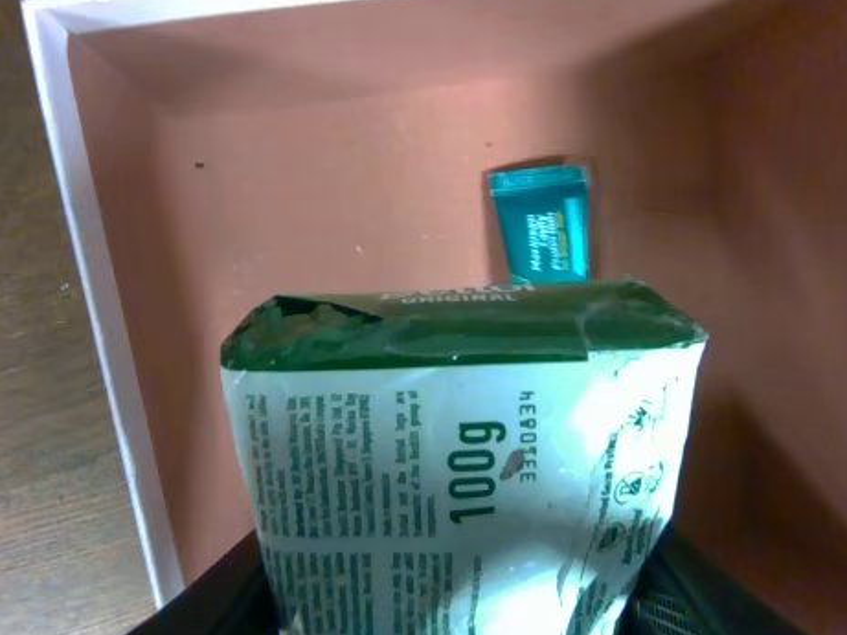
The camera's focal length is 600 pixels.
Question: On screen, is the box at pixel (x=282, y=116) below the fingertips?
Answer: No.

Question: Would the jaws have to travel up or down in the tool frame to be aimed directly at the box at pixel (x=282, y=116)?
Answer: Up.

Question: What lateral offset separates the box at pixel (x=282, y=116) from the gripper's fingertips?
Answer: Left by 6.4 centimeters.

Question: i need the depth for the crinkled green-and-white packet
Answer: ~6.1 centimeters.

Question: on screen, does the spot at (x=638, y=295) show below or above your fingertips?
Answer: Above.

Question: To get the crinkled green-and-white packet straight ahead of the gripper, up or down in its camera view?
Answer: Up.

